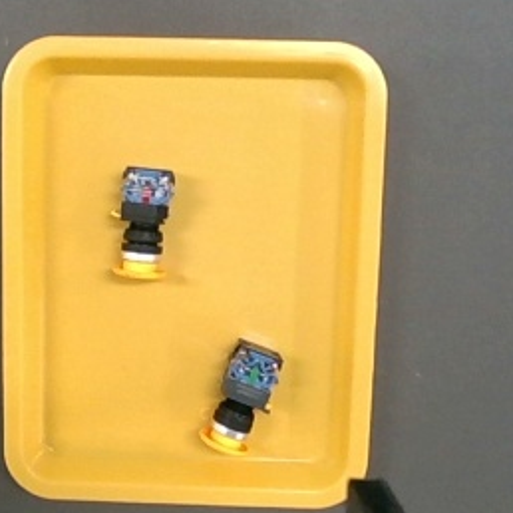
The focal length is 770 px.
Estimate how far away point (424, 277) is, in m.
0.564
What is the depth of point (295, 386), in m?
0.575
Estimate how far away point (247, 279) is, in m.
0.568
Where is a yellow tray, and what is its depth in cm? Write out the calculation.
Position in the image: (267, 128)
Edge pixels: (186, 502), (195, 41)
Size in the image = √((195 − 186)² + (502 − 41)²) = 461 px
True size ≈ 33.0 cm
Distance from the camera = focal length × true size ÷ size in the image = 770 × 33.0 ÷ 461 = 55.1 cm
